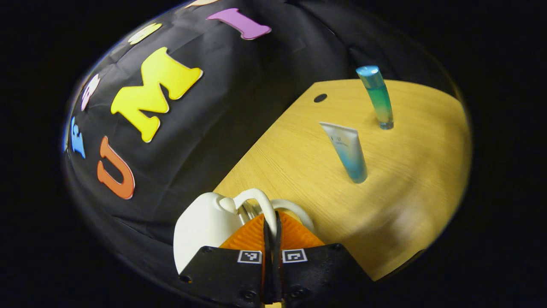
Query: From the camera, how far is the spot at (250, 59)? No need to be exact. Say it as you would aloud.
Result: thirty-seven centimetres
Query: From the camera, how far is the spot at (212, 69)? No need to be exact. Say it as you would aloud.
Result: thirty-four centimetres
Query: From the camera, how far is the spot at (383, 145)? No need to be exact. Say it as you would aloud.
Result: twenty-one centimetres
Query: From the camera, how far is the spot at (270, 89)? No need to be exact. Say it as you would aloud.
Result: forty-five centimetres
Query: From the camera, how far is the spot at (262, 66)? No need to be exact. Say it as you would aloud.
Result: forty centimetres
